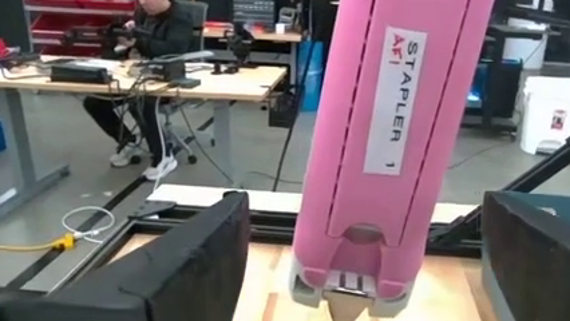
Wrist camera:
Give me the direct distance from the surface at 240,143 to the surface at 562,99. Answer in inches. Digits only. 101.9
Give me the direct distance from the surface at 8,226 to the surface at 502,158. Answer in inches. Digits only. 134.1
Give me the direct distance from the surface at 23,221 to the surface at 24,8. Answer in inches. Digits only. 132.5
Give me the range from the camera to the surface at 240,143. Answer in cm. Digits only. 367.3
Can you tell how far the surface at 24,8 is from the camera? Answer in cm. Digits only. 493.7
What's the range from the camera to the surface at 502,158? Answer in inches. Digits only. 133.1
